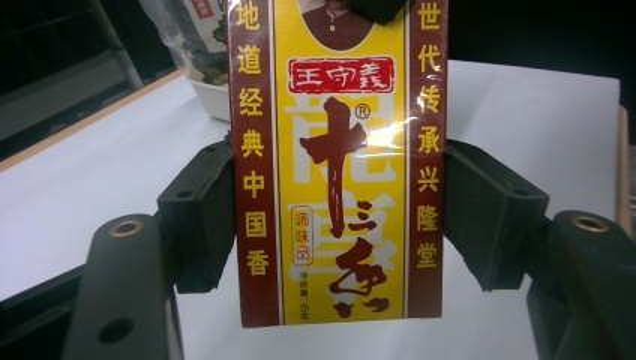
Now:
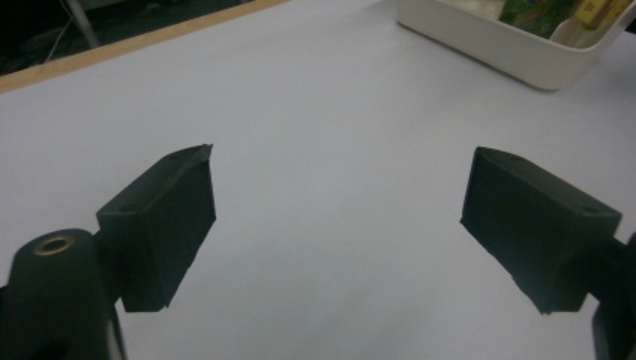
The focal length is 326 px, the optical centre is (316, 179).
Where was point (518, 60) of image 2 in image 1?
hidden
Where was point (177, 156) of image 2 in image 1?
on the gripper
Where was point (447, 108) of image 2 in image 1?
hidden
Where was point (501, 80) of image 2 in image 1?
hidden
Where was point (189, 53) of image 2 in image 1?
out of view
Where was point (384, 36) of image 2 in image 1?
[193, 138]
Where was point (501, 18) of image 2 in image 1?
hidden
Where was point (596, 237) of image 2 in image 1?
on the gripper
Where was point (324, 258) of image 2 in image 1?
out of view
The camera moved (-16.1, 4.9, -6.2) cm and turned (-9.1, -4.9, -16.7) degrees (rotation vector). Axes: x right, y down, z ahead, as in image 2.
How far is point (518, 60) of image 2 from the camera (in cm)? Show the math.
In image 1: hidden, so can't triangulate
Estimated depth ≈ 32.6 cm
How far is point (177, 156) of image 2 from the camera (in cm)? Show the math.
In image 1: it moves with the camera, so can't triangulate
Estimated depth ≈ 9.1 cm
